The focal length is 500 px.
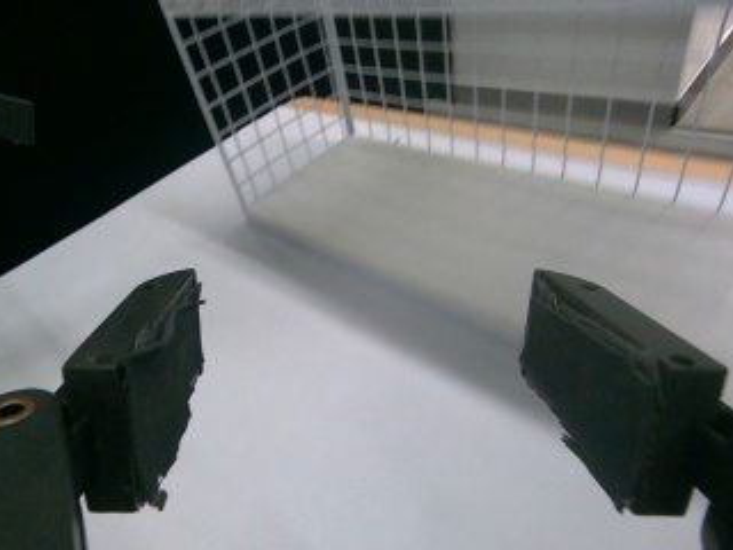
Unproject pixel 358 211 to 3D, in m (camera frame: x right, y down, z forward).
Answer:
(-0.008, -0.053, 0.421)

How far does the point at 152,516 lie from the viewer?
0.261 m

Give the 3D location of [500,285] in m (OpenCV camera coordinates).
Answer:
(0.085, 0.007, 0.332)

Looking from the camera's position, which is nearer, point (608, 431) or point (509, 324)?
point (608, 431)

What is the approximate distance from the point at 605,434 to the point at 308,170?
44.3 cm

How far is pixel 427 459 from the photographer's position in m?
0.260

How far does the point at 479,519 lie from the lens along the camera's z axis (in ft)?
0.770

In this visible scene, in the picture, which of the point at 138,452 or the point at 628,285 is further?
the point at 628,285

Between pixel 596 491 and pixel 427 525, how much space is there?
0.257ft

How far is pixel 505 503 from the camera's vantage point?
239 millimetres

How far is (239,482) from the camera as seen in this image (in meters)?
0.267

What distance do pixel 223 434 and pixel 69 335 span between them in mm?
196

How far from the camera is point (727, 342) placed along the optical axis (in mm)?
275

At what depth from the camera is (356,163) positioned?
483 mm

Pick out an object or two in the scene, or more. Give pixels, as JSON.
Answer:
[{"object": "basket", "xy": [477, 104]}]

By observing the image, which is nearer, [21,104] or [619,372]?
[619,372]

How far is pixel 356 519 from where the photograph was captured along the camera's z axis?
24.4 centimetres

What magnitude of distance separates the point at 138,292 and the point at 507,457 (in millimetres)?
220
